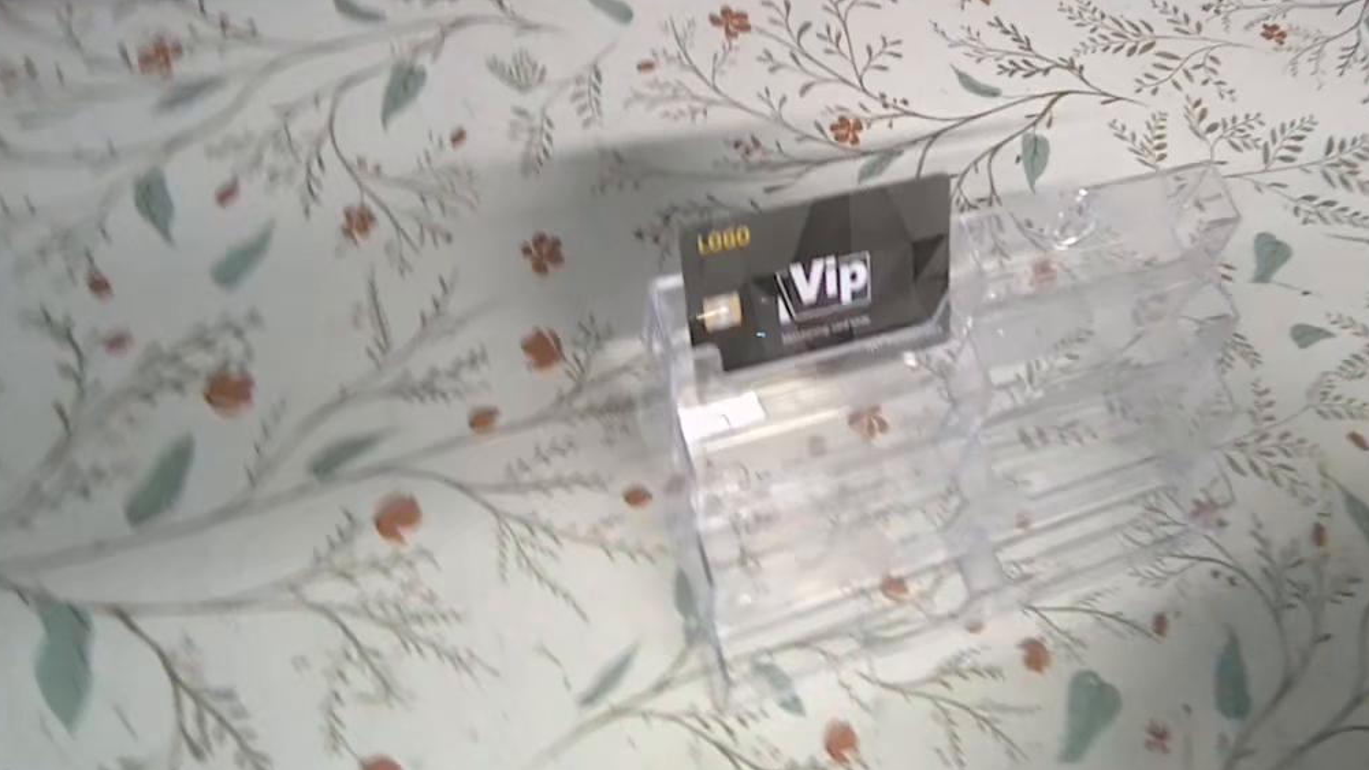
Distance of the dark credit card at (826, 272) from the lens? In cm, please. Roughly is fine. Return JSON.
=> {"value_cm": 28}
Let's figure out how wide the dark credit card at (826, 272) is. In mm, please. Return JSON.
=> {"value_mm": 44}
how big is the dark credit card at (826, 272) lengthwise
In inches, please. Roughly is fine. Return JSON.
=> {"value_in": 3}
